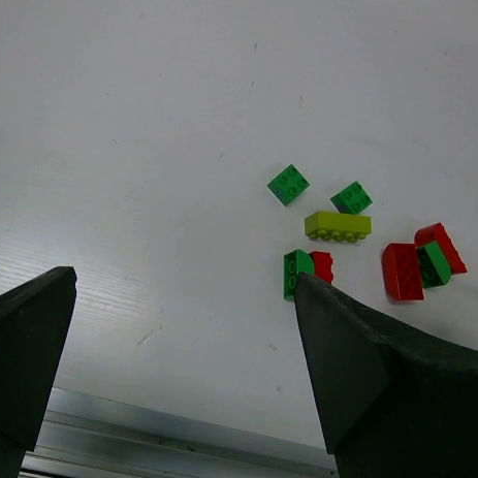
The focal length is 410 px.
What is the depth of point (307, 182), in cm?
44.2
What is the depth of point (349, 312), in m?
0.101
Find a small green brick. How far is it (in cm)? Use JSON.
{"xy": [287, 186], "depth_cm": 43.8}
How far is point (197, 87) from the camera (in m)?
0.464
